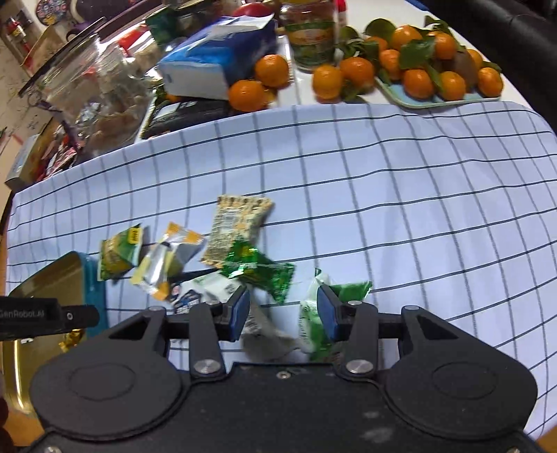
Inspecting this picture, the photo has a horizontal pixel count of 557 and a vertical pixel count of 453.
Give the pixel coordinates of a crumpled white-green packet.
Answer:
(309, 328)

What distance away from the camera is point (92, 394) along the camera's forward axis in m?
0.036

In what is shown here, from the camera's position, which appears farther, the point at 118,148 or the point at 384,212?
the point at 118,148

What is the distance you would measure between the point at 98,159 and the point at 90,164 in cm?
1.8

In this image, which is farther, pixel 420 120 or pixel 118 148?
pixel 118 148

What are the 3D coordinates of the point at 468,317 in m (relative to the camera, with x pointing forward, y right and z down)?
(0.160, 0.144, 0.070)

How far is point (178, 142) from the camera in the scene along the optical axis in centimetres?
25.8

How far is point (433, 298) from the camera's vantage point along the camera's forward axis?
0.174 metres

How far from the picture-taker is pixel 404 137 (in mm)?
236

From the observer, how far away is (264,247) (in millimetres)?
221

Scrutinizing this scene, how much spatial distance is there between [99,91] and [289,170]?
307mm

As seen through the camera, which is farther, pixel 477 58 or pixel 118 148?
pixel 118 148

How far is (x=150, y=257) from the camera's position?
0.222m

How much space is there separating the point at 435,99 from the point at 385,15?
33.8 centimetres

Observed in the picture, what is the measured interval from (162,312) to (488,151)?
0.322 m

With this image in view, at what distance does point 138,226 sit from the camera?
248 mm

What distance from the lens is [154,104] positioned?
315mm

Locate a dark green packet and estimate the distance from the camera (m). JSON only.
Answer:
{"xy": [259, 272], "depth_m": 0.185}

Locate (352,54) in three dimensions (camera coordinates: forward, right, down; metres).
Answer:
(0.260, 0.082, -0.214)
